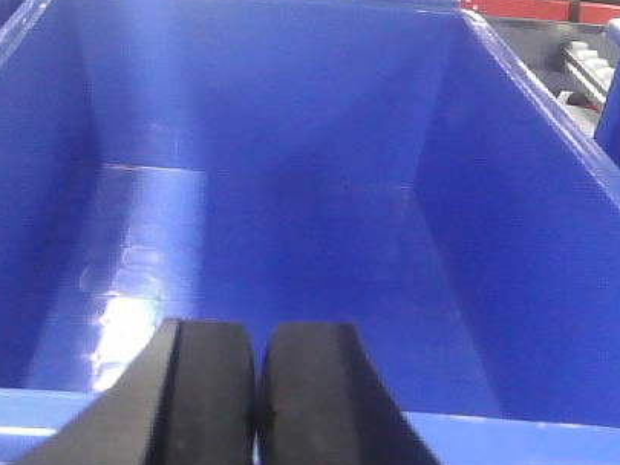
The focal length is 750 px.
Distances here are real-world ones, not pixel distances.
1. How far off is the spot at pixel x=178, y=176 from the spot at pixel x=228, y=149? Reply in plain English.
As the crow flies, the spot at pixel x=228, y=149 to the spot at pixel x=178, y=176 is 51 millimetres.
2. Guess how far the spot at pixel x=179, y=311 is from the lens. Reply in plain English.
Along the camera's viewing axis, the spot at pixel x=179, y=311 is 510 millimetres out.
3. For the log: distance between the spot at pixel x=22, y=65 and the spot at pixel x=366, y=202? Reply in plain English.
A string stretched from the spot at pixel x=22, y=65 to the spot at pixel x=366, y=202 would measure 320 millimetres.
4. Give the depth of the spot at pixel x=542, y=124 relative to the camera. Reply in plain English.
The estimated depth of the spot at pixel x=542, y=124 from the camera is 466 millimetres.
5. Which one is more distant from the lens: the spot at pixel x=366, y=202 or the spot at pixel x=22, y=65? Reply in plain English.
Comparing the spot at pixel x=22, y=65 and the spot at pixel x=366, y=202, the more distant object is the spot at pixel x=366, y=202.
